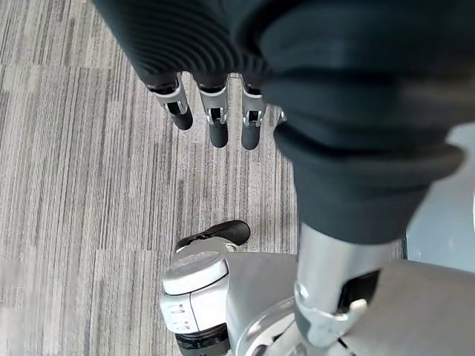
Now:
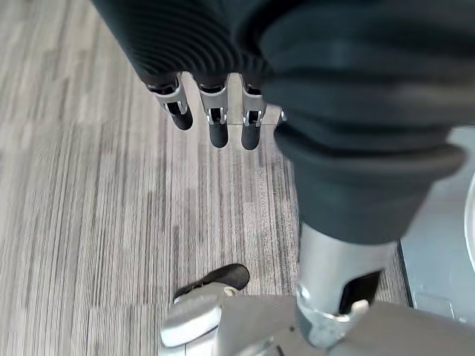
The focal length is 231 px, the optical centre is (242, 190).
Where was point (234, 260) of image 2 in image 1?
[237, 217]
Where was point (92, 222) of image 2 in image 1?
[98, 169]
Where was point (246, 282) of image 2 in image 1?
[246, 238]
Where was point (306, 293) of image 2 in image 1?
on the gripper
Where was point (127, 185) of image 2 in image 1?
[133, 135]
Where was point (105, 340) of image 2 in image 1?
[109, 278]
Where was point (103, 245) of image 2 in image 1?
[109, 192]
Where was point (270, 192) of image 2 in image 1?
[277, 153]
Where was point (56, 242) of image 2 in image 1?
[64, 186]
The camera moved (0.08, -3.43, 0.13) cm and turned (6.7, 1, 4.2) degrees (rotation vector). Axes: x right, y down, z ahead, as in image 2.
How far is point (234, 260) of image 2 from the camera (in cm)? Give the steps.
Match in image 1: (237, 217)
Lens distortion: small
Corrected for the turn = (237, 217) rotated by (-6.7, -1, -4.2) degrees = (236, 245)
Shift in y = 245 - 260 = -15 px
Pixels from centre = 245 - 190 = 55 px
Depth = (focal length * move down - pixels from centre * move ahead) / shift = (231 * (-3.43) - 55 * 0.13) / (-15) = (-792.33 - 7.15) / (-15) = -799.48 / (-15) = 53.3 cm
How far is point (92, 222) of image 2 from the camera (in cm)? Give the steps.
Match in image 1: (98, 169)
Lens distortion: small
Corrected for the turn = (98, 169) rotated by (-6.7, -1, -4.2) degrees = (92, 207)
Shift in y = 207 - 222 = -15 px
Pixels from centre = 207 - 190 = 17 px
Depth = (focal length * move down - pixels from centre * move ahead) / shift = (231 * (-3.43) - 17 * 0.13) / (-15) = (-792.33 - 2.21) / (-15) = -794.54 / (-15) = 53.0 cm
